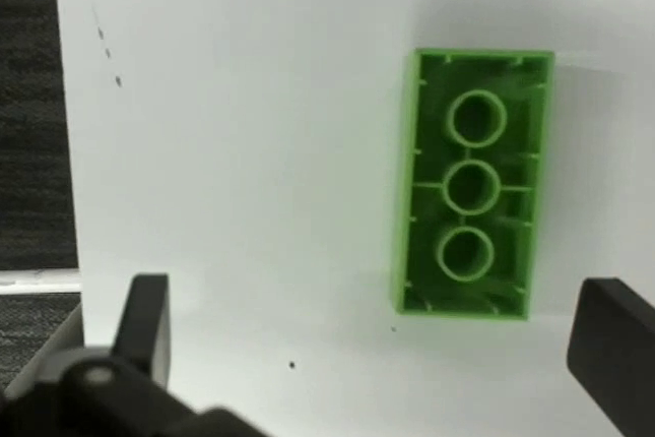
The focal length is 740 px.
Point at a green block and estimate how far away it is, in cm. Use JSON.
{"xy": [475, 89], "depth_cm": 17.4}
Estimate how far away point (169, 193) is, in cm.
21.3
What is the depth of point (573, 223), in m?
0.204
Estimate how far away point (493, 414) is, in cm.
21.6
